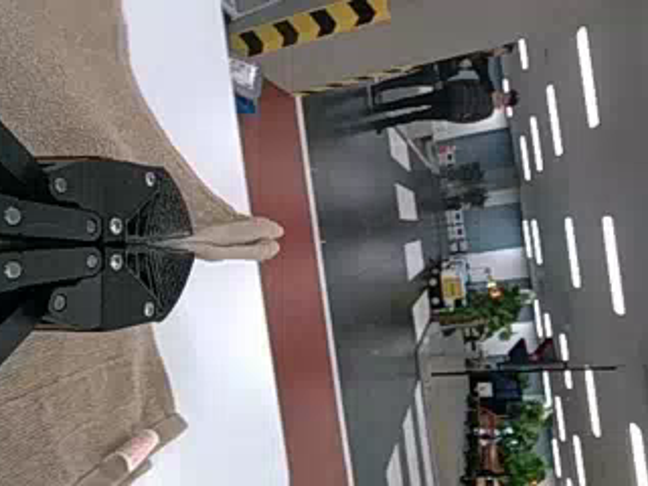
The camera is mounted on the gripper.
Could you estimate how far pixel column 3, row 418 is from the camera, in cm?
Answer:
Around 23 cm.
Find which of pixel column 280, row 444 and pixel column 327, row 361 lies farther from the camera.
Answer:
Pixel column 327, row 361.
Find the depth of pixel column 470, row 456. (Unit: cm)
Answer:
Around 1031 cm.
